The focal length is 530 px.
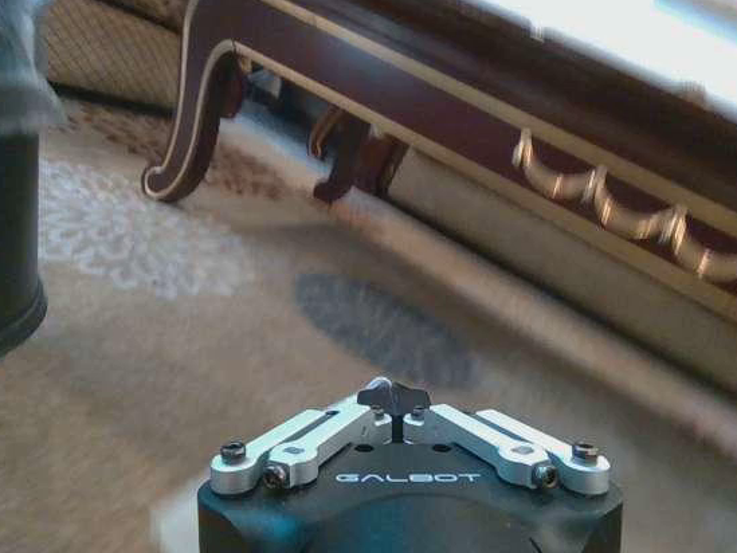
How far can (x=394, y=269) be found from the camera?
130.3 centimetres

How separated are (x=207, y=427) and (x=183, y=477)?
0.231ft

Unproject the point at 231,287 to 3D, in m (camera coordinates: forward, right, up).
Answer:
(0.794, -0.207, -0.017)

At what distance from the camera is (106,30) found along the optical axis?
125.0 cm

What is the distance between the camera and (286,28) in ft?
2.738

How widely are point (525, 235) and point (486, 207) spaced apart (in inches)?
6.78

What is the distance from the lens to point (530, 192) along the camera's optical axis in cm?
74.2

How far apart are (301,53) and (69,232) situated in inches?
17.34

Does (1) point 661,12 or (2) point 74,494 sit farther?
(1) point 661,12

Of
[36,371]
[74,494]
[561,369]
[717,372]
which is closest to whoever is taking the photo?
[74,494]

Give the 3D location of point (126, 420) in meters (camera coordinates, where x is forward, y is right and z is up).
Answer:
(0.460, -0.214, -0.128)

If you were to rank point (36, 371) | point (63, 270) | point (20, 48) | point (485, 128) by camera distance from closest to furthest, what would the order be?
point (20, 48) < point (36, 371) < point (63, 270) < point (485, 128)

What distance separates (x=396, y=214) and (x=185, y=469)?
1614 mm

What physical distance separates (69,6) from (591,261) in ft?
5.475

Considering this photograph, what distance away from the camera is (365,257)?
128.7 cm

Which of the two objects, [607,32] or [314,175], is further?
[607,32]

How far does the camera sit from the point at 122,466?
0.415 meters

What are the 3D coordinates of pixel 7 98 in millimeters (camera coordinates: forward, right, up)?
(307, -214, 106)

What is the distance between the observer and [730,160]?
641mm

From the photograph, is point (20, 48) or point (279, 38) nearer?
point (20, 48)

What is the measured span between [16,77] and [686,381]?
195.5 centimetres

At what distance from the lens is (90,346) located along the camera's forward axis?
52.7 cm

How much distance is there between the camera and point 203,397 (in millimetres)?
536
